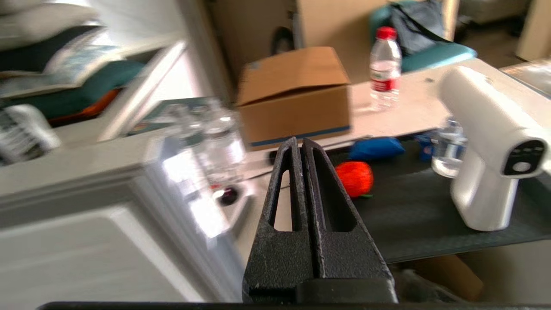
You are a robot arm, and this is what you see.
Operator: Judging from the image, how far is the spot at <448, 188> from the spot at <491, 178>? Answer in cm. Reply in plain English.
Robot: Between the spot at <448, 188> and the spot at <491, 178>, the distance is 14.5 centimeters.
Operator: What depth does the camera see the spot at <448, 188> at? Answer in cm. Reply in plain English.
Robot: The range from the camera to the spot at <448, 188> is 51.7 centimeters.
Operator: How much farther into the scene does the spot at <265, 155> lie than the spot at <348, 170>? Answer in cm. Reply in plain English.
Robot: How much farther the spot at <265, 155> is than the spot at <348, 170> from the camera: 21.3 centimeters.
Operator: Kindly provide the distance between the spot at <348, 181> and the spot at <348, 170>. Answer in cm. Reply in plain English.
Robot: Taking depth into account, the spot at <348, 181> and the spot at <348, 170> are 2.3 centimeters apart.
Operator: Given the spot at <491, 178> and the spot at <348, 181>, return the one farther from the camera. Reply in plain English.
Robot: Between the spot at <491, 178> and the spot at <348, 181>, the more distant from the lens is the spot at <348, 181>.
